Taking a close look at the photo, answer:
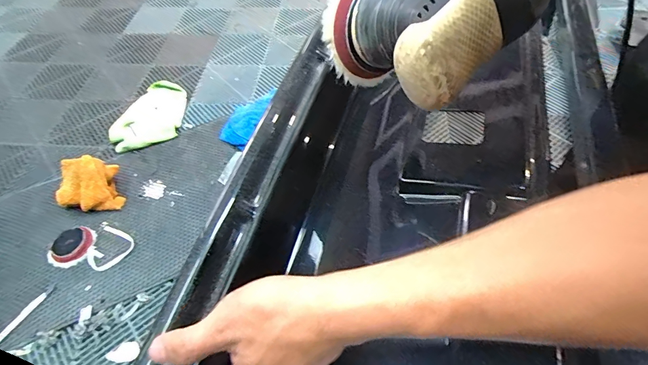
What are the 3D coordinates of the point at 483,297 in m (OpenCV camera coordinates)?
(0.077, 0.055, 0.185)

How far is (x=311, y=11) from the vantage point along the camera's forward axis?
4.709ft

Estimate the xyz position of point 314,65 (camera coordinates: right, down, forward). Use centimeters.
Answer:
(-1.2, -14.9, 48.9)

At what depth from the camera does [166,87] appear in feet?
3.843

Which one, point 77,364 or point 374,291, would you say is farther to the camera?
point 77,364

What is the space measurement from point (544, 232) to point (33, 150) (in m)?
1.277

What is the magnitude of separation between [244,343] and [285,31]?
129.0 cm

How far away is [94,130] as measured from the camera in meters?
1.112

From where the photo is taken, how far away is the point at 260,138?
0.404 meters

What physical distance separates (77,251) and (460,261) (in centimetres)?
90.3

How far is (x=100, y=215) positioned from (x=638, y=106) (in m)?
1.019

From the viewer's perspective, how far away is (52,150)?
107.1 cm

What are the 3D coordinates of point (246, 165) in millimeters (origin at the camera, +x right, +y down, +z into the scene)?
(-77, -17, 380)

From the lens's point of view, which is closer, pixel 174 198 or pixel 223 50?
pixel 174 198

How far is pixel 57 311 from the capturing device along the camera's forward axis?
30.85 inches

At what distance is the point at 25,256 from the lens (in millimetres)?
867

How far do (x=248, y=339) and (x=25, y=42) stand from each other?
5.275 ft

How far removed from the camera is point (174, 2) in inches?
58.29

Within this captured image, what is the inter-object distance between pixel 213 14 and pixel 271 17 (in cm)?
23.3

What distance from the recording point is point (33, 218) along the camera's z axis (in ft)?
3.084

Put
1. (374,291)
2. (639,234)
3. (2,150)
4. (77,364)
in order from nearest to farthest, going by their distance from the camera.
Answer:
(639,234) < (374,291) < (77,364) < (2,150)

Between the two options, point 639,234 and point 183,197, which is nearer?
point 639,234

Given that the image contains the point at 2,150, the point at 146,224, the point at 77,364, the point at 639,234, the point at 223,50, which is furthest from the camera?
the point at 223,50
